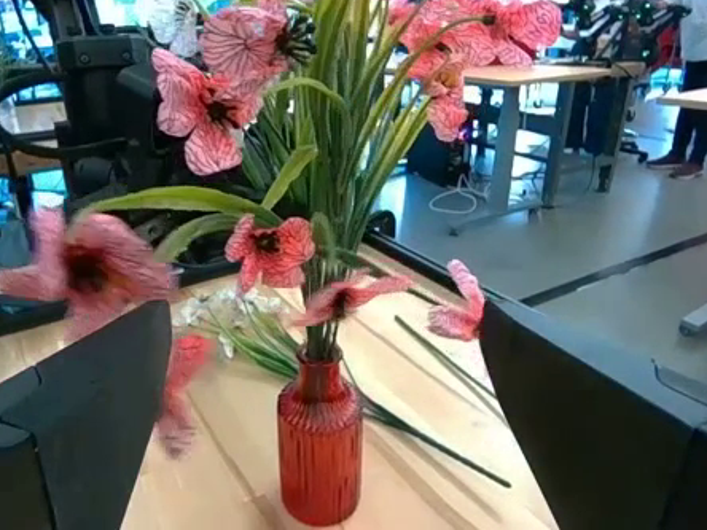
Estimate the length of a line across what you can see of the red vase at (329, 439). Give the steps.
Physical size ≈ 5.3 cm
Edge pixels: (279, 439), (360, 439)
Apparent size = 360 − 279 = 81 px
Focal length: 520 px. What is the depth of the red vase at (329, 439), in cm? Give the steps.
Distance = focal length × physical size / apparent size = 520 × 5.3 / 81 = 34.0 cm
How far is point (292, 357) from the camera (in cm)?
52.9
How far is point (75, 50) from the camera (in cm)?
33.2
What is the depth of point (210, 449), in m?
0.42
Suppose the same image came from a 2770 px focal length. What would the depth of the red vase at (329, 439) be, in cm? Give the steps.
Distance = focal length × physical size / apparent size = 2770 × 5.3 / 81 = 181.2 cm
